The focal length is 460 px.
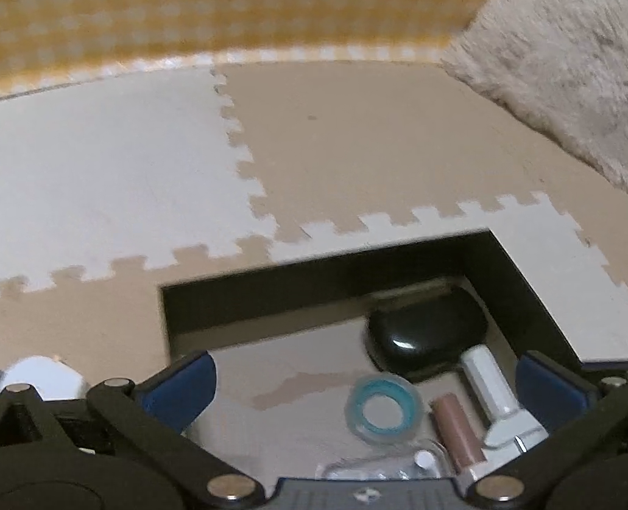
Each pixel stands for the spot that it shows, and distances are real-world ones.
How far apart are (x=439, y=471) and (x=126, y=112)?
42.5 cm

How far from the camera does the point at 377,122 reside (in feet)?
1.523

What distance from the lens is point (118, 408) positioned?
8.6 cm

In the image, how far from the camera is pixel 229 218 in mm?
347

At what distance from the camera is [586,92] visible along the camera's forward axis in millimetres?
431

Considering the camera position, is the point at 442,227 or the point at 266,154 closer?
the point at 442,227

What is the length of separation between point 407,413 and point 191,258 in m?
0.179

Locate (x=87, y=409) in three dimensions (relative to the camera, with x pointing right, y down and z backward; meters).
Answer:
(-0.051, 0.034, -0.088)

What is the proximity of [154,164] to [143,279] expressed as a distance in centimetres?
12.6

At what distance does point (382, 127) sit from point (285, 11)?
0.187 metres

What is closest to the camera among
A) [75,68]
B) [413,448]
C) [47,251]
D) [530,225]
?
[413,448]

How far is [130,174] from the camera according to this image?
36.6 centimetres

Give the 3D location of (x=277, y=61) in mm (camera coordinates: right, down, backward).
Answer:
(-50, -239, -529)

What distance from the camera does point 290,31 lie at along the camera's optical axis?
50.8cm

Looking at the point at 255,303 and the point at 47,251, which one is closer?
the point at 255,303

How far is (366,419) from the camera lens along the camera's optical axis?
9.76 inches

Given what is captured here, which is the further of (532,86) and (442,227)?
(532,86)

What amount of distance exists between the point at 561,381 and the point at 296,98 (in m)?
0.434

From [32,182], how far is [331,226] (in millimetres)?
270

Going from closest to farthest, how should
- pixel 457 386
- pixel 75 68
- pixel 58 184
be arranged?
pixel 457 386, pixel 58 184, pixel 75 68

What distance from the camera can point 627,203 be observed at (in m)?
0.438

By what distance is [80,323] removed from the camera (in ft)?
0.883

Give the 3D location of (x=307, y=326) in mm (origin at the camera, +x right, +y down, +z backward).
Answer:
(-4, 44, -279)
